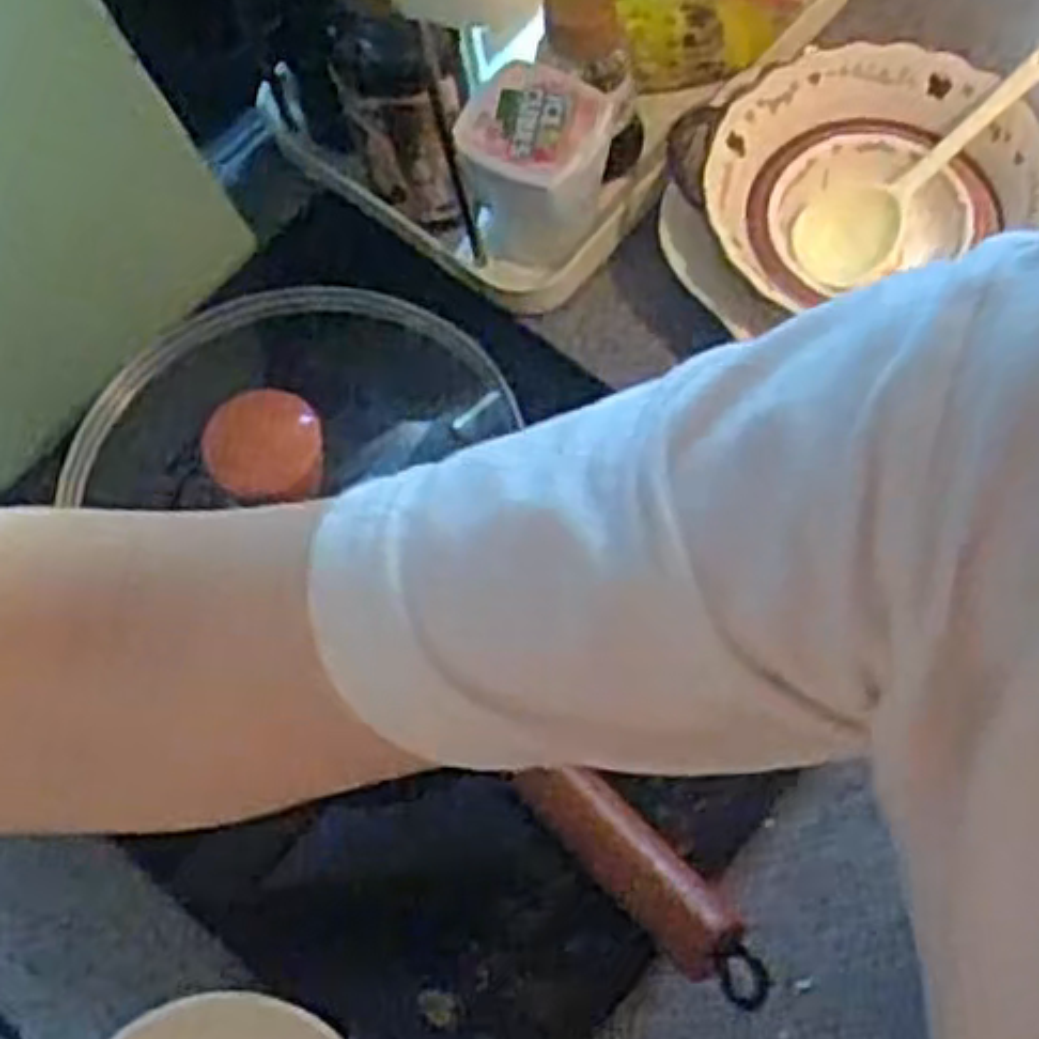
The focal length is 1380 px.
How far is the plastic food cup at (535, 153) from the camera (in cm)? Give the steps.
Edges: (534, 63), (535, 270)
Real size ≈ 9.9 cm
Size in pixels = √((535 - 534)² + (270 - 63)²) = 207 px
Depth = focal length × real size / size in pixels = 1380 × 9.9 / 207 = 66.0 cm
